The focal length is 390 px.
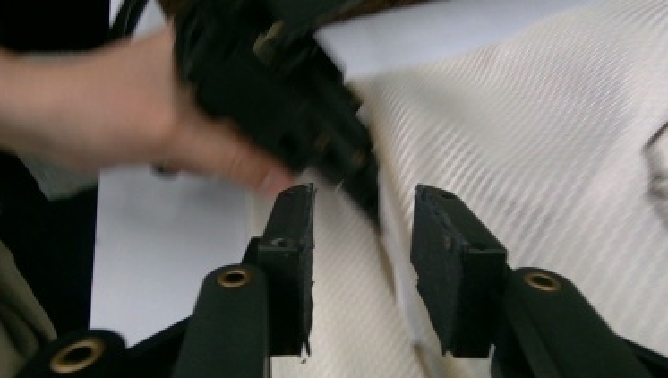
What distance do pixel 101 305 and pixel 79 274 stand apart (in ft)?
0.475

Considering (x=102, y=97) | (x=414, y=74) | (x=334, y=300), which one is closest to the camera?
(x=102, y=97)

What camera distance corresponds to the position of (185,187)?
0.267m

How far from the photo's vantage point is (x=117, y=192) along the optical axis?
0.270m

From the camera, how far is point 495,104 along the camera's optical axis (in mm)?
266

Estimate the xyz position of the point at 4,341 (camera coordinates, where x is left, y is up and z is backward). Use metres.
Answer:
(0.249, -0.115, -0.288)

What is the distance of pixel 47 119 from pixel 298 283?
6.45 inches

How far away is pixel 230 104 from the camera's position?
0.157 meters

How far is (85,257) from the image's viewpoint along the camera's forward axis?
1.142 ft

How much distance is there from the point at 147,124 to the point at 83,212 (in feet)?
0.870

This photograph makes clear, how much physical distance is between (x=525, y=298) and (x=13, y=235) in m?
0.442

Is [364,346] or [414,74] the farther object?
[414,74]

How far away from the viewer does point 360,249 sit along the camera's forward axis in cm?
22.1

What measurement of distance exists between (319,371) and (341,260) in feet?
0.190

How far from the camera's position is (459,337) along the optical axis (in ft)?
0.242

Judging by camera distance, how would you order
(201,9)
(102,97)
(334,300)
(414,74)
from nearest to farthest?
1. (201,9)
2. (102,97)
3. (334,300)
4. (414,74)

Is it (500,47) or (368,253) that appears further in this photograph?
(500,47)

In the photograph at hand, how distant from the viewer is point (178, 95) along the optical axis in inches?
6.64

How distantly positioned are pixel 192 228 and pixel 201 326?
0.656 feet

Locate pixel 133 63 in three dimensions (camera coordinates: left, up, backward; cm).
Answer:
(9.0, 5.6, -17.2)

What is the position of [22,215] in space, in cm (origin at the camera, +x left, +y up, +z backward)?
(30.5, -2.6, -37.1)

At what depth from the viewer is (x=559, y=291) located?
0.065 m
